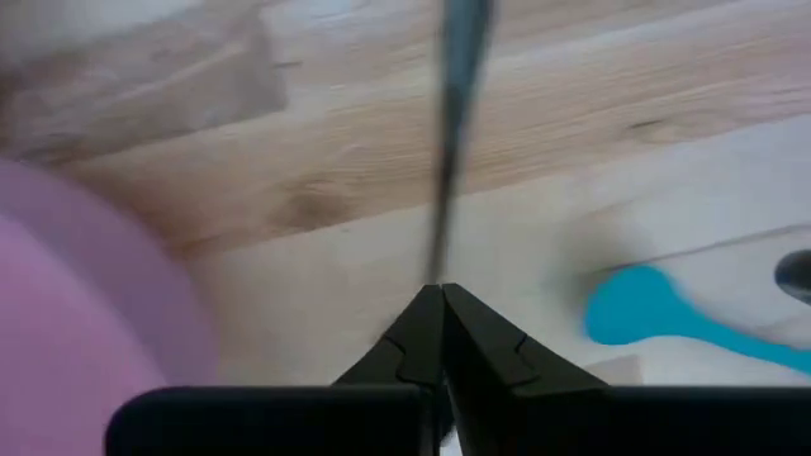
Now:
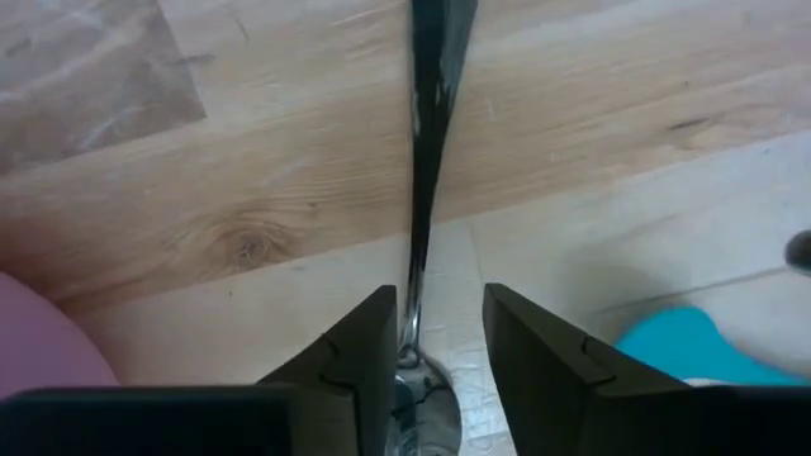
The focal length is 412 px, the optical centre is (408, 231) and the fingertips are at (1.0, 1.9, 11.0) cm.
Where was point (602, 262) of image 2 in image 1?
[584, 232]
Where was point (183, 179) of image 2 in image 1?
[265, 154]
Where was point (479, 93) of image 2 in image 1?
[492, 96]
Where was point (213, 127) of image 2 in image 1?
[292, 115]
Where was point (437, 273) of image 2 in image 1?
[457, 238]
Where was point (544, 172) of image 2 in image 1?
[538, 158]
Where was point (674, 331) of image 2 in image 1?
[637, 287]
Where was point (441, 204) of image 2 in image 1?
[459, 182]
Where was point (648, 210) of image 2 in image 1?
[619, 191]
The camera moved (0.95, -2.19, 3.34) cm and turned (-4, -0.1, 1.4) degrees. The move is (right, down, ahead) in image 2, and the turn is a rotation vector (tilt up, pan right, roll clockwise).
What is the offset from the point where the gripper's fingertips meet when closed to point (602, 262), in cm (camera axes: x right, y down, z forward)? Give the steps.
Match in image 1: (584, 232)
Lens distortion: small
With the camera's turn undone = (584, 232) rotated by (4, 0.1, -1.4) degrees = (585, 199)
Parallax in y = 199 - 262 = -63 px
Pixels from centre = 199 - 231 = -32 px
Depth = (focal length · move down - pixels from centre · move ahead) / parallax = (412 · (-2.19) - (-32) · 3.34) / (-63) = (-902.28 - (-106.88)) / (-63) = -795.4 / (-63) = 12.6 cm
Right of the camera = (x - centre x) · depth / focal length = (602 - 408) · 12.6 / 412 = 5.9 cm
Down from the camera = (y - centre y) · depth / focal length = (262 - 231) · 12.6 / 412 = 0.9 cm
From the fingertips = (right, down, depth) - fingertips = (5.9, 0.9, 12.6) - (1.0, 1.9, 11.0) = (4.9, -1.0, 1.6) cm
Would closing now pinch that exact spot? no
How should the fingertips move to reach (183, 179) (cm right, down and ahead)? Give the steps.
Match in image 1: (265, 154)
Lens distortion: small
With the camera's turn undone = (265, 154) rotated by (4, 0.1, -1.4) degrees = (261, 127)
Parallax in x = 261 - 183 = 78 px
Pixels from centre = 261 - 408 = -147 px
Depth = (focal length · move right - pixels from centre · move ahead) / parallax = (412 · 0.95 - (-147) · 3.34) / 78 = (391.4 - (-490.98)) / 78 = 882.38 / 78 = 11.3 cm
Right of the camera = (x - centre x) · depth / focal length = (183 - 408) · 11.3 / 412 = -6.2 cm
Down from the camera = (y - centre y) · depth / focal length = (179 - 231) · 11.3 / 412 = -1.4 cm
From the fingertips = (right, down, depth) - fingertips = (-6.2, -1.4, 11.3) - (1.0, 1.9, 11.0) = (-7.2, -3.3, 0.3) cm
Would closing now pinch that exact spot? no
